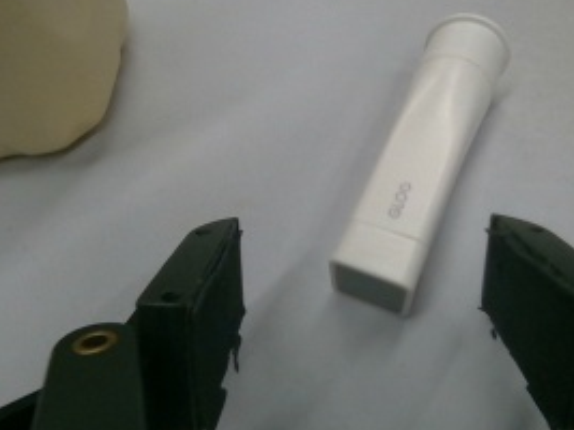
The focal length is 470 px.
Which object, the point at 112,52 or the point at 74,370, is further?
the point at 112,52

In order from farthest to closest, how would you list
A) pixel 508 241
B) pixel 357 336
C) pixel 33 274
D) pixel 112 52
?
pixel 112 52, pixel 33 274, pixel 357 336, pixel 508 241

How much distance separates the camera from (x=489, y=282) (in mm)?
94

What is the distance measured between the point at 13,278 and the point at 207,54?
0.334 ft

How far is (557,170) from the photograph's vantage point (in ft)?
0.445

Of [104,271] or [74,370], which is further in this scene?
[104,271]

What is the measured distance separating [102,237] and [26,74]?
0.157ft

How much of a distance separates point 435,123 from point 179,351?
0.088 metres

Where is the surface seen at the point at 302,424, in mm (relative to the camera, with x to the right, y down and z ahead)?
(4, 48, 106)

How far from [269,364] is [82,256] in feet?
0.209

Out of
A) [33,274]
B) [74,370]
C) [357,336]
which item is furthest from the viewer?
[33,274]

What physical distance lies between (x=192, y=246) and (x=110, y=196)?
0.073 metres

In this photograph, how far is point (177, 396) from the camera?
71 mm

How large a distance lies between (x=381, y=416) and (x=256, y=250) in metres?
0.054

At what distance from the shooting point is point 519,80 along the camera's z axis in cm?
15.8

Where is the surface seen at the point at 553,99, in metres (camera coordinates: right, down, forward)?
(0.089, -0.039, 0.151)

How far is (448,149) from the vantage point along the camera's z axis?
0.119 meters

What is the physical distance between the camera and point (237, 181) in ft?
0.478

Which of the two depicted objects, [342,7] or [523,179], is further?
[342,7]

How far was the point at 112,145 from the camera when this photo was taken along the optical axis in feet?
0.524

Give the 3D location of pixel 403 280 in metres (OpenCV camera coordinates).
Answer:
(0.026, 0.014, 0.101)

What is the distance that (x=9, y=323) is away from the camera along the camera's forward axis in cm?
12.8

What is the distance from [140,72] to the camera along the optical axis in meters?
0.179
